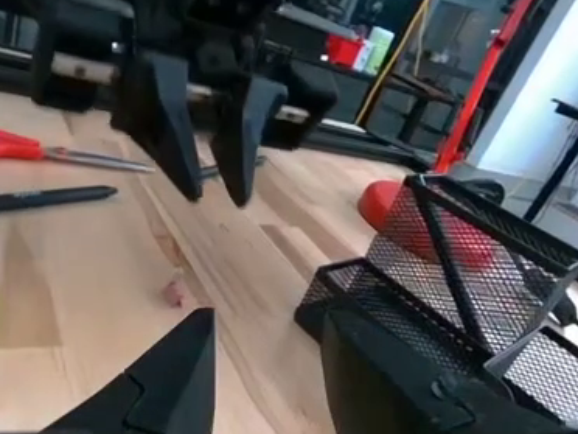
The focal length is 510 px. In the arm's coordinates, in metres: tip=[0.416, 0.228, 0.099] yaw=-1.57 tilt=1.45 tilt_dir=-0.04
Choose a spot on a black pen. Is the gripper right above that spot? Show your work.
Black pen: pixel (8, 203)
Spot straight below the gripper: below the image
Error right in the image ~ -0.125 m
Error up in the image ~ 0.203 m
Image right, in the arm's axes = (cos(yaw), sin(yaw)) = (cos(-1.57), sin(-1.57)) = (0.001, -1.000)
Image up, in the arm's axes = (-sin(yaw), cos(yaw)) = (1.000, 0.001)
Move = error right * image right + error up * image up = -0.125 * (0.001, -1.000) + 0.203 * (1.000, 0.001) = (0.203, 0.125) m
Goal = tip + move = (0.416, 0.228) + (0.203, 0.125) = (0.619, 0.353) m
Distance to move = sqrt(0.203**2 + 0.125**2) = 0.238 m
Lined up (within 0.02 m)? 0.238 >= 0.02, so no
